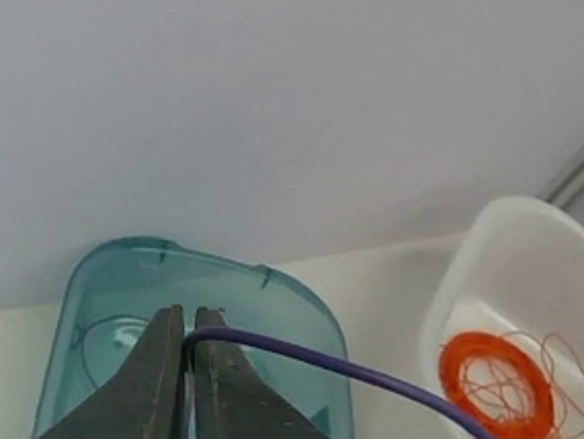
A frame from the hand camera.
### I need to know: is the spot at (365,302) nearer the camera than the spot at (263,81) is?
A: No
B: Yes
A

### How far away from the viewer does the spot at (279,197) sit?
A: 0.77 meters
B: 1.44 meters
A

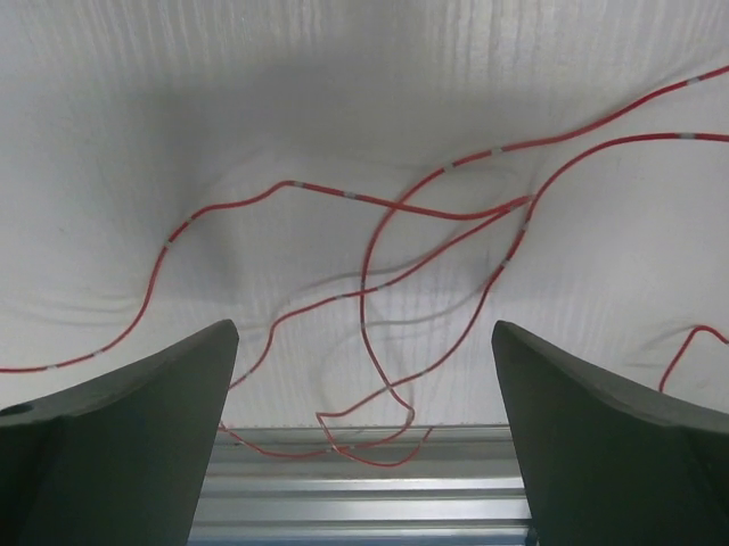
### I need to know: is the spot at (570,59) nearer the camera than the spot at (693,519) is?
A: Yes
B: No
B

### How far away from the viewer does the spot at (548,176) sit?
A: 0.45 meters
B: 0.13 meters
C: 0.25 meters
B

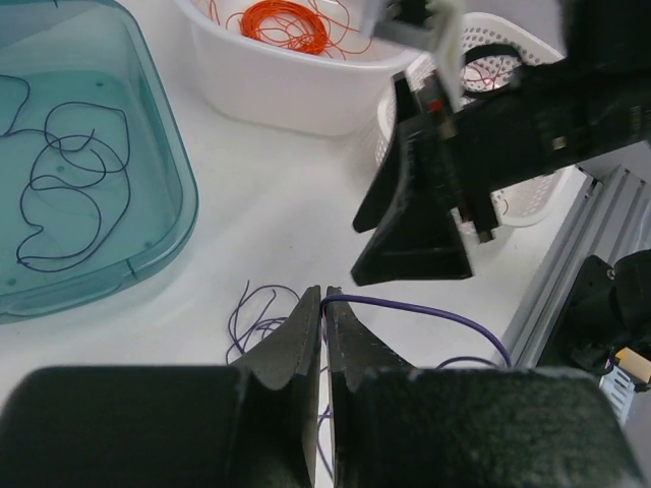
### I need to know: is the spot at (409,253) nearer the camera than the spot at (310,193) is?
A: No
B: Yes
B

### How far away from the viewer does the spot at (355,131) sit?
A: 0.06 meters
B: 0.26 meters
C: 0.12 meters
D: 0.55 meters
D

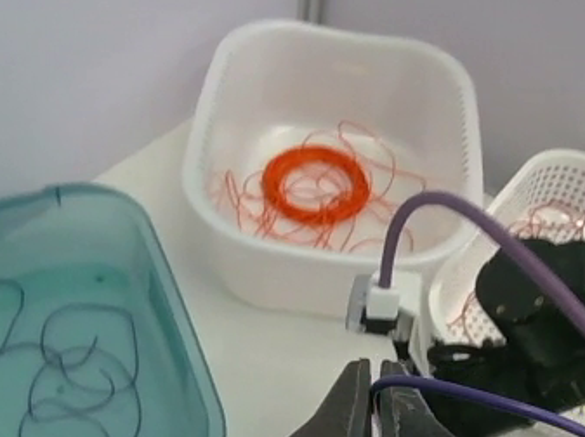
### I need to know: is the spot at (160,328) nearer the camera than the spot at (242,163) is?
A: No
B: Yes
B

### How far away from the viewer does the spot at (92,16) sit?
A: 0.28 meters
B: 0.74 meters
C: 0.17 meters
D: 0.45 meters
B

